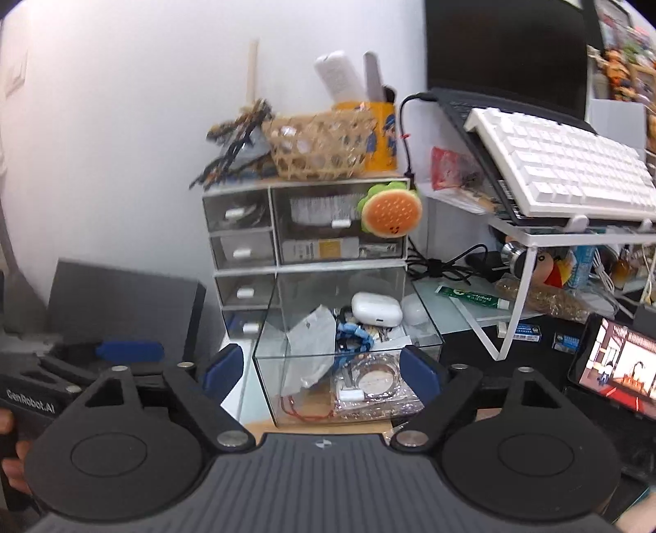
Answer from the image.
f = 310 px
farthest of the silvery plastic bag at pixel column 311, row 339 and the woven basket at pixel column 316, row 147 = the silvery plastic bag
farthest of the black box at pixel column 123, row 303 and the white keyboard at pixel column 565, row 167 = the black box
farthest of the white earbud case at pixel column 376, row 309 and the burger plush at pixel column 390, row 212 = the white earbud case
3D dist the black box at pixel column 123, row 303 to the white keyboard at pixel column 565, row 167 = 63.4 cm
